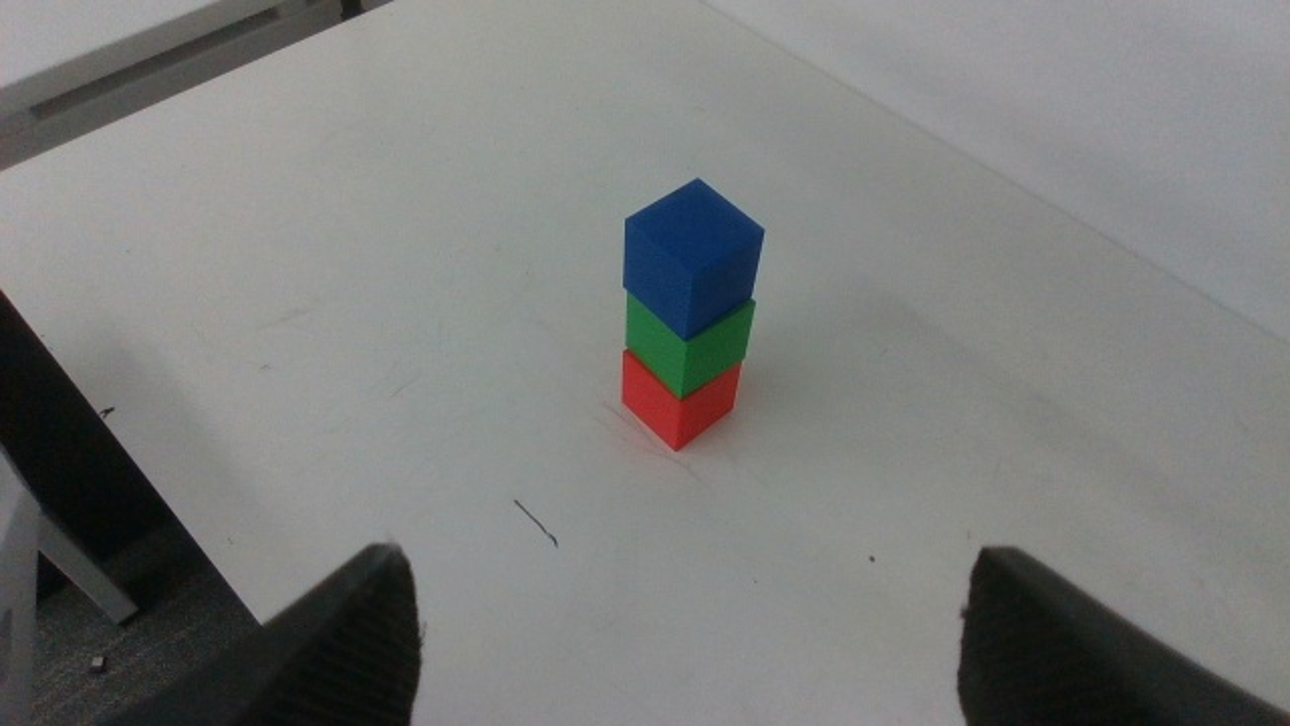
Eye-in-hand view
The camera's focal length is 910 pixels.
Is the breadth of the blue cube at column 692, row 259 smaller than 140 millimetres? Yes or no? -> yes
